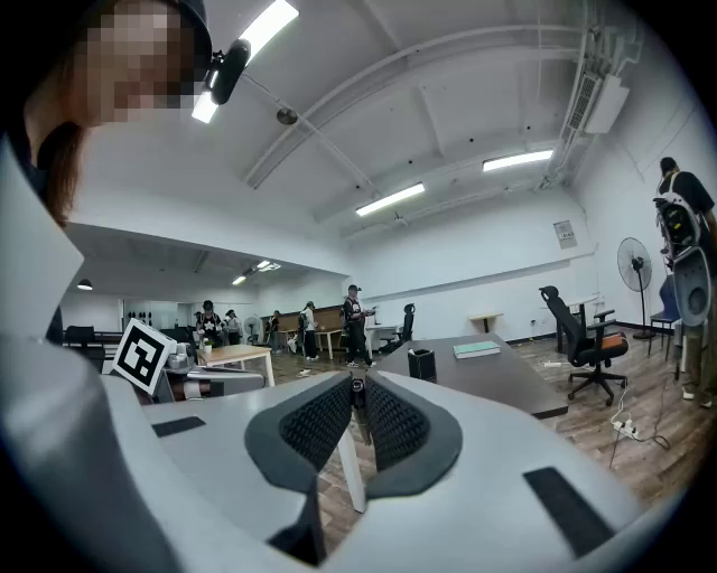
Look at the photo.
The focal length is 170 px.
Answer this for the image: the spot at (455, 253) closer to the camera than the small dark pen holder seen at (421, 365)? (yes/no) No
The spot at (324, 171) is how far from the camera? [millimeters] 2451
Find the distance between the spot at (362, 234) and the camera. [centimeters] 421.1
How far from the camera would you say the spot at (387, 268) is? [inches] 159.1
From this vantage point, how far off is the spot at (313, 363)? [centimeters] 374.5
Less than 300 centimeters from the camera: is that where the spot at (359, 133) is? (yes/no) Yes
